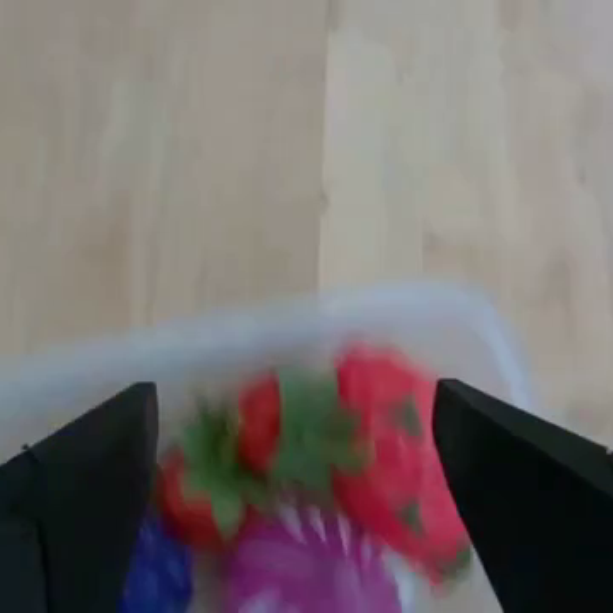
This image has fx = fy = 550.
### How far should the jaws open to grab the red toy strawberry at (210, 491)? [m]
Something like 0.027 metres.

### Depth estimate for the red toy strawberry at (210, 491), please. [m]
I'd estimate 0.148 metres.

